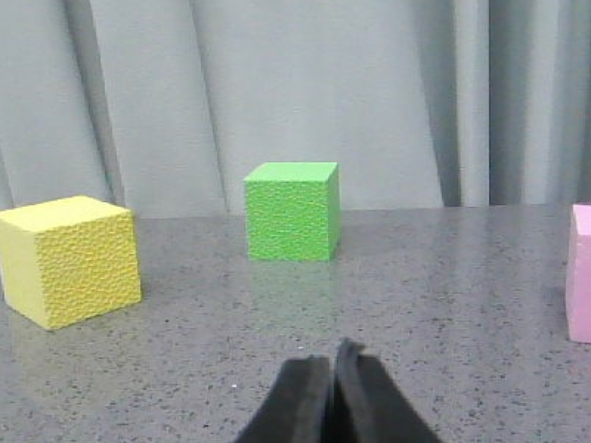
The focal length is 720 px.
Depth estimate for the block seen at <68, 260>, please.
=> 17 inches
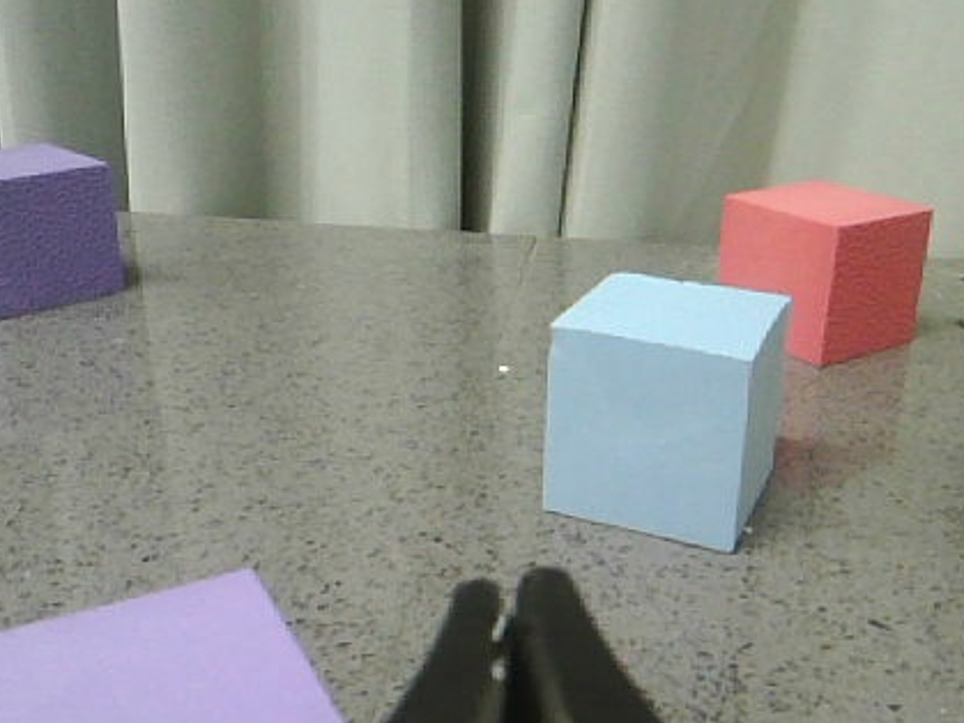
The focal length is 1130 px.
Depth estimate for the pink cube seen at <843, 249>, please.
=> 18 inches
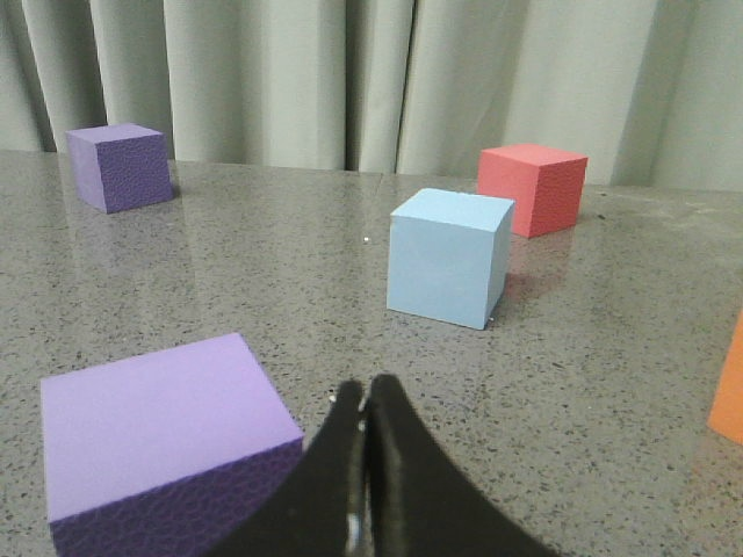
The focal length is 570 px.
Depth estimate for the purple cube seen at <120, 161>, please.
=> 19 inches
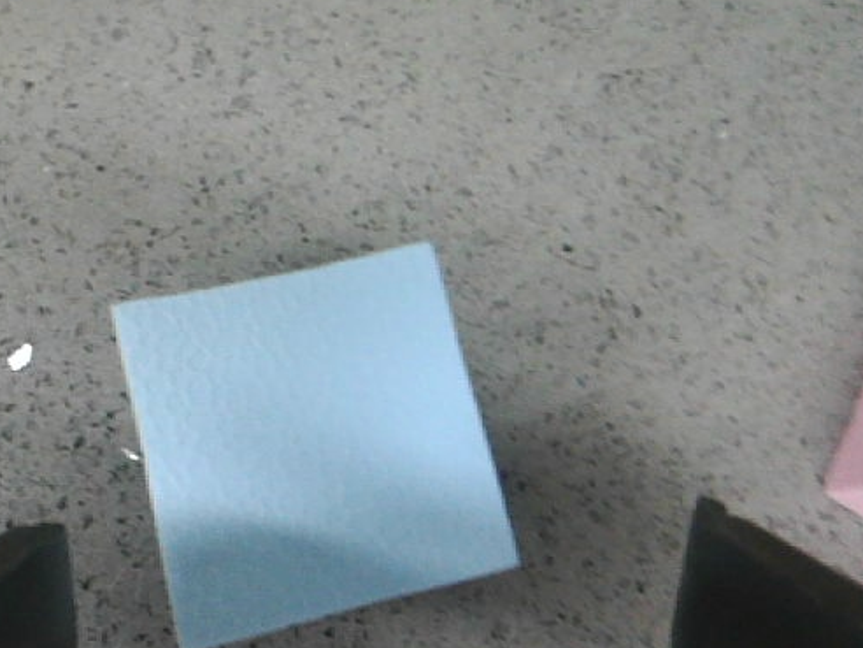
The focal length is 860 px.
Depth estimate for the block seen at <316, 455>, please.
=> 6 inches
